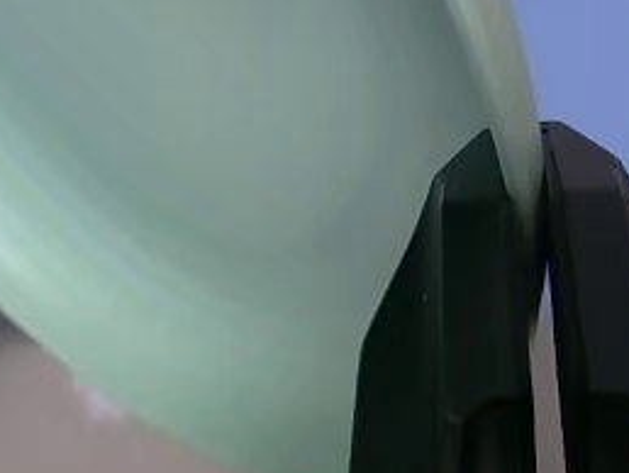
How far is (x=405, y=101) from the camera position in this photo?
0.465ft

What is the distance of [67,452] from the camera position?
0.33m

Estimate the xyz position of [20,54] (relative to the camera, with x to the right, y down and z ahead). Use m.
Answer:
(-0.058, -0.036, 0.196)

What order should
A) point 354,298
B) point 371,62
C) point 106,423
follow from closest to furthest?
point 371,62, point 354,298, point 106,423

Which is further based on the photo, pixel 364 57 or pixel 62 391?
pixel 62 391

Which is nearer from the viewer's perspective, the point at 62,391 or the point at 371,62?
the point at 371,62

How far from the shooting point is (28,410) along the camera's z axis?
1.139ft

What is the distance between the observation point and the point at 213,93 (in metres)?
0.17

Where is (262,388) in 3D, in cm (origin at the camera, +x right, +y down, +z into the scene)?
(-0.9, 2.9, 19.4)

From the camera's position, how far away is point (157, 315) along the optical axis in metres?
0.21

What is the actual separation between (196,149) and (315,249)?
0.098 ft

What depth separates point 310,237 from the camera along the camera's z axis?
0.589 ft

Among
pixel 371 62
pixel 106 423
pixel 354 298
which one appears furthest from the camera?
pixel 106 423

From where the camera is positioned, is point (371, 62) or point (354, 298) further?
point (354, 298)

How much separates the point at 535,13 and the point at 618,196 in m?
0.21

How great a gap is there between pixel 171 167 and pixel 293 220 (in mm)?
29

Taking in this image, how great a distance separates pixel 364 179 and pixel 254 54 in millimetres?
28

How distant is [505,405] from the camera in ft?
0.28

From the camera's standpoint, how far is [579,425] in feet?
0.29

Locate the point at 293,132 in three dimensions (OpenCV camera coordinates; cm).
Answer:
(-0.3, -1.8, 16.6)

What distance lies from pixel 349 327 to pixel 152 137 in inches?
2.10

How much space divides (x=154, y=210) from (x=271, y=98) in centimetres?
4.8

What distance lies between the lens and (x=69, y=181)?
20.8 centimetres
